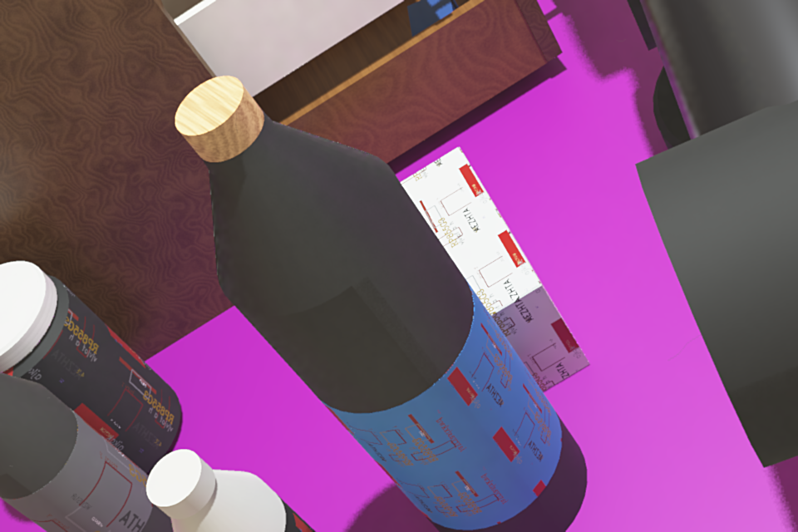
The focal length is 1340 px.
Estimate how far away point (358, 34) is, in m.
1.00
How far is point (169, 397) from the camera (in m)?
0.86
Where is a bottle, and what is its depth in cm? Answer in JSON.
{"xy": [379, 321], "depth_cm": 55.0}
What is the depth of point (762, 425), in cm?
39.6
